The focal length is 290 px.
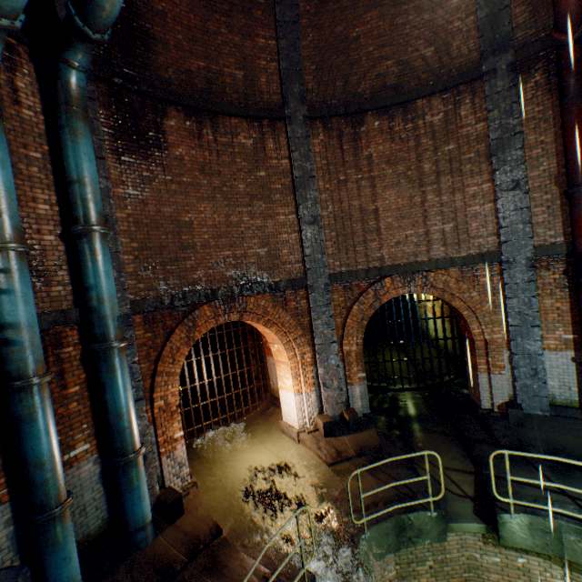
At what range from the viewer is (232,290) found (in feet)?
25.9

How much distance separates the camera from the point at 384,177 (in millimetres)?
8891

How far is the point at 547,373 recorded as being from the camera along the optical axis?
777 centimetres

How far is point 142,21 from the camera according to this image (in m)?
6.76

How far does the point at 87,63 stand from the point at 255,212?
14.7 ft

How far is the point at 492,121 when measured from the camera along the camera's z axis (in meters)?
7.70

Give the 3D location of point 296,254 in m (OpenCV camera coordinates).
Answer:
(0.18, -1.12, 8.81)

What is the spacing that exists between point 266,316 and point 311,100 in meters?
6.65

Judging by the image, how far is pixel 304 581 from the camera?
15.9ft

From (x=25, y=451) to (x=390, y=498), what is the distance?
21.9 ft

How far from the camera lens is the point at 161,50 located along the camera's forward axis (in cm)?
710

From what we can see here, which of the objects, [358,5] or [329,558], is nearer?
[329,558]

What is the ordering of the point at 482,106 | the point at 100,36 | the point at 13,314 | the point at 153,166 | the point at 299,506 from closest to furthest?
1. the point at 13,314
2. the point at 100,36
3. the point at 299,506
4. the point at 153,166
5. the point at 482,106

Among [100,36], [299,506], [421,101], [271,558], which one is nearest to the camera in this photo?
[100,36]

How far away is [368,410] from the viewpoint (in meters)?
9.32

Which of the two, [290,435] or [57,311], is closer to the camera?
[57,311]

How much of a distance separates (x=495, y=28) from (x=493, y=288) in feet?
22.0

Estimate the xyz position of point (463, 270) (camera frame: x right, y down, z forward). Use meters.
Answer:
(5.03, -0.60, 8.50)

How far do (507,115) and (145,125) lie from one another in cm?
905

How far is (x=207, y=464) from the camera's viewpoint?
27.8 feet

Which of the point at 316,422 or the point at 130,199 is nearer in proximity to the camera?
the point at 130,199

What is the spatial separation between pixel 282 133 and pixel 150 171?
403 centimetres

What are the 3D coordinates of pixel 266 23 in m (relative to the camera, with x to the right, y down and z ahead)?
(-0.68, -7.51, 8.16)
